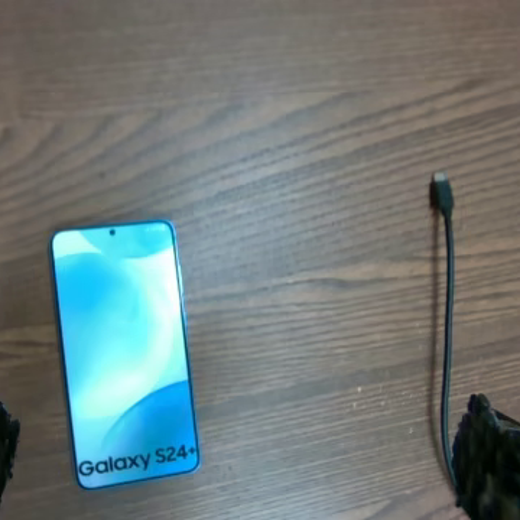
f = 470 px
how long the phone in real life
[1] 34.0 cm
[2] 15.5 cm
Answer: [2] 15.5 cm
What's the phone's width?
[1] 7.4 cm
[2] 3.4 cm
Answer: [1] 7.4 cm
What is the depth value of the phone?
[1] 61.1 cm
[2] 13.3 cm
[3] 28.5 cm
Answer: [3] 28.5 cm
